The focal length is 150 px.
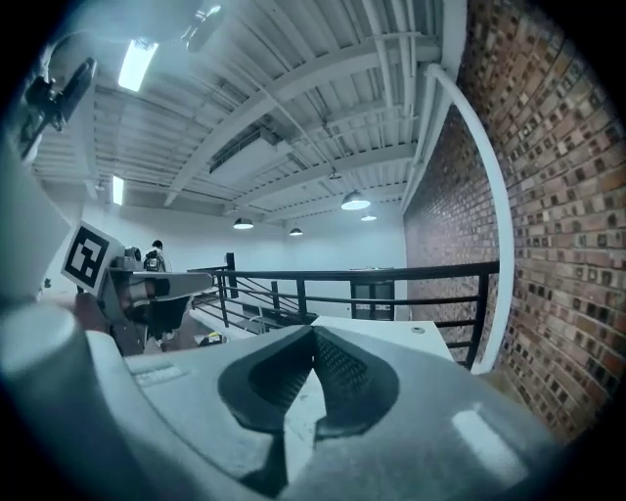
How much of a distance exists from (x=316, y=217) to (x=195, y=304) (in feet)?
18.58

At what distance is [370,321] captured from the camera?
0.73 meters

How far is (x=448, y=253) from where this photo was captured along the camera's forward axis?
1612 millimetres

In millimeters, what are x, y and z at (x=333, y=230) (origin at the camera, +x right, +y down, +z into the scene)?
(845, -972, 6547)

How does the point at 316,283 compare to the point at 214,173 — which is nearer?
the point at 214,173

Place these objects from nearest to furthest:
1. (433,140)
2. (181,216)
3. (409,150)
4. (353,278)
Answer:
(353,278) < (433,140) < (409,150) < (181,216)

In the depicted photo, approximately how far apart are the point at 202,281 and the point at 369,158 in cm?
317.3

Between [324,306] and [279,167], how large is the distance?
5914 millimetres

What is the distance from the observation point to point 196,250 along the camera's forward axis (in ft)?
12.30

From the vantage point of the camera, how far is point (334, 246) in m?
6.60

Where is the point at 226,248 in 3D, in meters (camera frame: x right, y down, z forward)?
(-3.025, -0.140, 4.662)

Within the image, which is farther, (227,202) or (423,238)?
(227,202)

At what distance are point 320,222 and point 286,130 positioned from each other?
496.9cm

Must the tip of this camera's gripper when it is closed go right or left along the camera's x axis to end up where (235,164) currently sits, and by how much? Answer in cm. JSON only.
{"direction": "left", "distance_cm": 130.4}

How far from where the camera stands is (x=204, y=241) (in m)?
4.00

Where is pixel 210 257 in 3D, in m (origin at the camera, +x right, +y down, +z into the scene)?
(-3.291, 0.182, 4.149)

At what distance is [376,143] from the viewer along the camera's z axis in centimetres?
225.3

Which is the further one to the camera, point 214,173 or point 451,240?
point 214,173

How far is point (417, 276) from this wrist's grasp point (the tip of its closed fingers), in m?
1.04

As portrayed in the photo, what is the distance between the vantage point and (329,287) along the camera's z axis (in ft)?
22.06

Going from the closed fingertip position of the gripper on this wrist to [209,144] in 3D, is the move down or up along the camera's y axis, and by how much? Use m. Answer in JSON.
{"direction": "up", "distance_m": 1.603}

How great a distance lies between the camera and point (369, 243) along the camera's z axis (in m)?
6.00

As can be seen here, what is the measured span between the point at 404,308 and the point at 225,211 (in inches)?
296.98

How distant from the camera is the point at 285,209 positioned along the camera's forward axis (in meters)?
5.75

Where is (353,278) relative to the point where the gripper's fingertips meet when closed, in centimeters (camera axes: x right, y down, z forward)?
(30.0, 14.3, 96.5)

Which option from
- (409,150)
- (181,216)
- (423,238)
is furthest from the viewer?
(181,216)

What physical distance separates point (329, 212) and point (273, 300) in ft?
14.35
